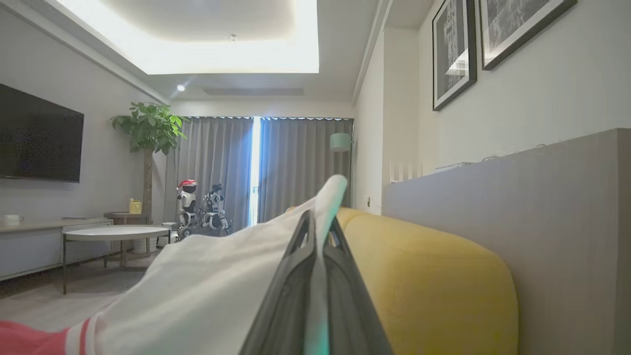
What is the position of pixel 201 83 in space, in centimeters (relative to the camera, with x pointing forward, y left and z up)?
(351.6, 167.2, 166.3)

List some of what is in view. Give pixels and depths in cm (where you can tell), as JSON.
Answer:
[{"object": "grey partition wall", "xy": [517, 197], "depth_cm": 55.4}, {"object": "white sleeve", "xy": [207, 295]}]

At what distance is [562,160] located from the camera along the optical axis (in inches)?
17.65

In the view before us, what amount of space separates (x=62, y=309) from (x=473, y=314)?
2.297 metres

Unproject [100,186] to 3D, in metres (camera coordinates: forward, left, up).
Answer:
(2.695, 2.454, 0.120)

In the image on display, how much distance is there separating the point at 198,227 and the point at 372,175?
254.2cm

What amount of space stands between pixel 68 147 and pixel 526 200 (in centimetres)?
341.3

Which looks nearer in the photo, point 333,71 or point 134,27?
point 134,27

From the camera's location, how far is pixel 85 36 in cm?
233.1

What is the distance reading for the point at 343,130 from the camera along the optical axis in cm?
391.1

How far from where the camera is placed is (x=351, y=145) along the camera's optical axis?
350.8cm

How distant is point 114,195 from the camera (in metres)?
2.875

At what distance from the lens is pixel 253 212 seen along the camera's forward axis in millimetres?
3913

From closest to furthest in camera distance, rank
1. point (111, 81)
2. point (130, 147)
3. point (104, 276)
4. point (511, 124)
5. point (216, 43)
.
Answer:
point (511, 124), point (104, 276), point (216, 43), point (111, 81), point (130, 147)

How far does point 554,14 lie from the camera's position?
0.705 metres

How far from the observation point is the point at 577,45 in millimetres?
651

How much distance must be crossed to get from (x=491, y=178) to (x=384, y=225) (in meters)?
0.374
